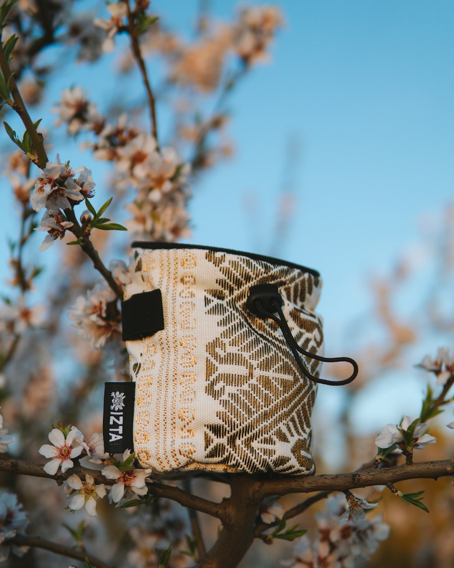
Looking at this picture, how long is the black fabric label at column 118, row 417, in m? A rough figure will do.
0.04 m
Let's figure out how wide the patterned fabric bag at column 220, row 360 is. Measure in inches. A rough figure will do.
5 in
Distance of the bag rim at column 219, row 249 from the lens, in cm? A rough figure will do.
48 cm
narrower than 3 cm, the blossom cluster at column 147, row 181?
no
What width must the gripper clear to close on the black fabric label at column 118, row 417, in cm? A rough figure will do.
2 cm
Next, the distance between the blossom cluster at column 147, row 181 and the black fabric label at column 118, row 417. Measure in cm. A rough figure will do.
29 cm
